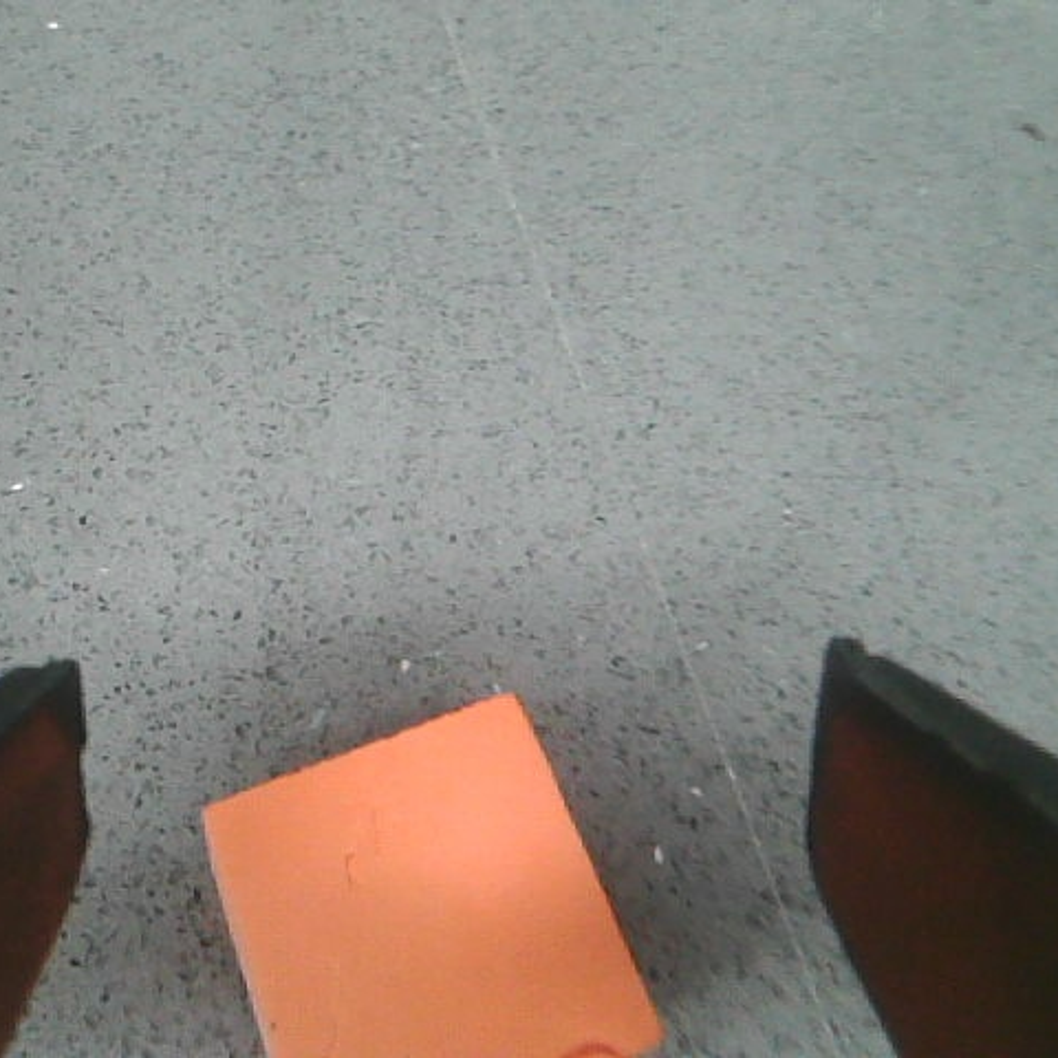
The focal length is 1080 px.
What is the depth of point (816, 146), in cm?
37.9
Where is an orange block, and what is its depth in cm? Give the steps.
Position in the image: (417, 909)
Opposite edges: (253, 993), (591, 866)
Size in the image = sqrt((591 - 253)^2 + (993 - 866)^2) = 361 px
Actual size ≈ 5.8 cm
Depth = focal length * actual size / size in the image = 1080 * 5.8 / 361 = 17.4 cm
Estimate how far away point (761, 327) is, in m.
0.333
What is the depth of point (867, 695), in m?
0.096
